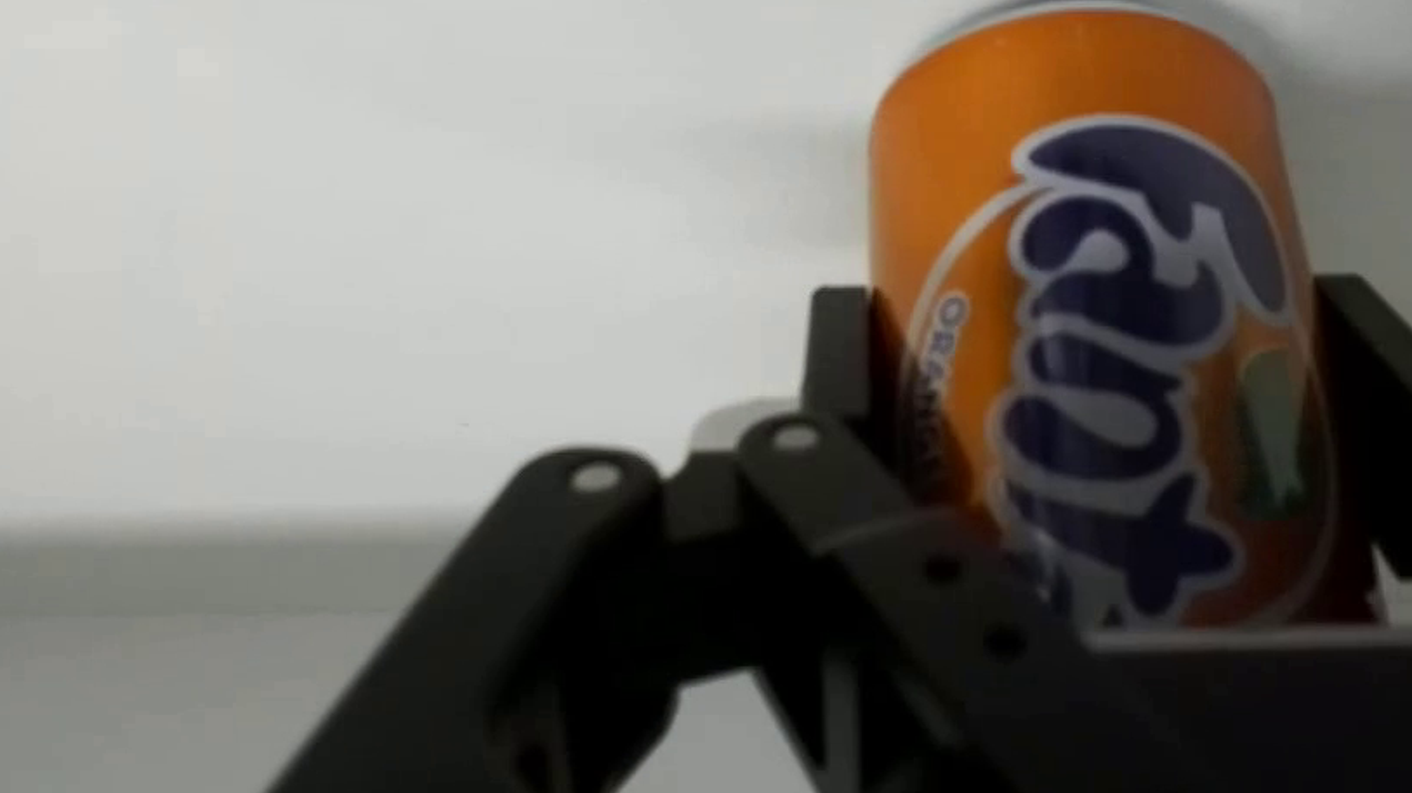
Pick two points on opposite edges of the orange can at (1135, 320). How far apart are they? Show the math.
True size ≈ 4.9 cm
Edges: (897, 364), (1312, 289)
Size in the image = √((1312 − 897)² + (364 − 289)²) = 422 px
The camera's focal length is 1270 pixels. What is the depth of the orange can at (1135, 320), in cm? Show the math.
Distance from the camera = focal length × true size ÷ size in the image = 1270 × 4.9 ÷ 422 = 14.7 cm
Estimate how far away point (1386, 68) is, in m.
0.181
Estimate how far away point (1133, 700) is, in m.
0.079
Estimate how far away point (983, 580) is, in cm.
9.3
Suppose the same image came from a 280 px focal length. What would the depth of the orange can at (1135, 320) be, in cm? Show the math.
Distance from the camera = focal length × true size ÷ size in the image = 280 × 4.9 ÷ 422 = 3.3 cm
